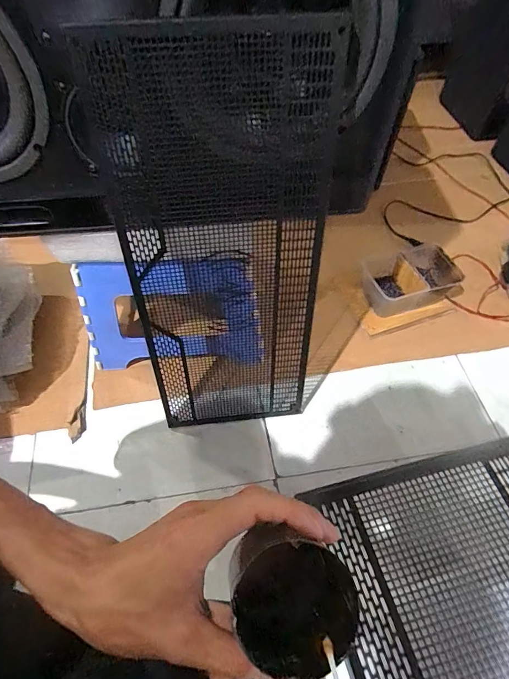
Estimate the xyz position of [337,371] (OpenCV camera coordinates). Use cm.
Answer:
(15.9, 6.4, 73.4)

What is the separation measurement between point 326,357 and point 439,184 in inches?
24.27

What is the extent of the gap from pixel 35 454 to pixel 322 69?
0.673 meters

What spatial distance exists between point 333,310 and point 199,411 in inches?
13.86

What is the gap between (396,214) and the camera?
38.20 inches

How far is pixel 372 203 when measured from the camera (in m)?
0.976

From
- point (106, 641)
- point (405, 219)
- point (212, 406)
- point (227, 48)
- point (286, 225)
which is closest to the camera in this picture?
point (106, 641)

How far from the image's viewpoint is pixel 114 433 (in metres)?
0.653

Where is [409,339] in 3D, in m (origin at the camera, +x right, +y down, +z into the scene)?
(0.310, 0.002, 0.773)

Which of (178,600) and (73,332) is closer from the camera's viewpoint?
(178,600)

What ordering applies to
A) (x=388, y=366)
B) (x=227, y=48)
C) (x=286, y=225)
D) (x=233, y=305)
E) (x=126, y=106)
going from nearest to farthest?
(x=227, y=48), (x=126, y=106), (x=286, y=225), (x=233, y=305), (x=388, y=366)

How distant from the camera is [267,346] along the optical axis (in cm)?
56.9

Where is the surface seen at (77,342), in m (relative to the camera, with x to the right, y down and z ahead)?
(-0.349, 0.008, 0.735)

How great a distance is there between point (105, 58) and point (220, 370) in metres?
0.404

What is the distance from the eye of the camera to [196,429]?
2.170ft

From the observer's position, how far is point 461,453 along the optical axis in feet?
1.170

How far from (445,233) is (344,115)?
2.120 ft

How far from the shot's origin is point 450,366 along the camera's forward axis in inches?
29.59

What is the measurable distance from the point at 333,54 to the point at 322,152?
0.083 meters

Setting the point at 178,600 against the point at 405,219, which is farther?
the point at 405,219

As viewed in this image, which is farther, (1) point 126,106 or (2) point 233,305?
(2) point 233,305

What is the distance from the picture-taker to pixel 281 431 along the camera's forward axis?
0.669 metres

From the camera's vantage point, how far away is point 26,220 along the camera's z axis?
1.461 feet
